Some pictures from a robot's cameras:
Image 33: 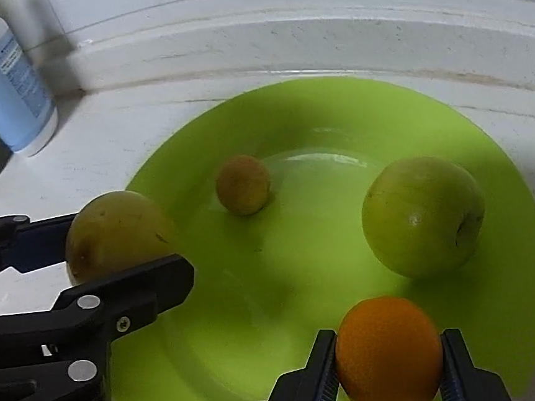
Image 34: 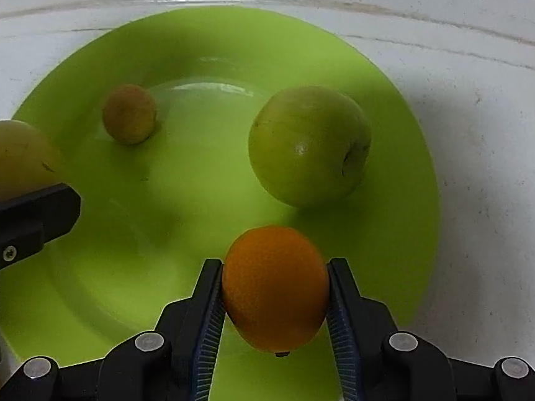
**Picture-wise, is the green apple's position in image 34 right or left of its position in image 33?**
left

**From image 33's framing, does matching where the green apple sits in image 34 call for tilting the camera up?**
no

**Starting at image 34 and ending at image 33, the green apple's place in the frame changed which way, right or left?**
right

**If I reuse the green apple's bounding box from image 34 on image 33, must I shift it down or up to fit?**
down

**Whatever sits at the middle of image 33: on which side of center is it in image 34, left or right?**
left

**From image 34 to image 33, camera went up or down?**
up

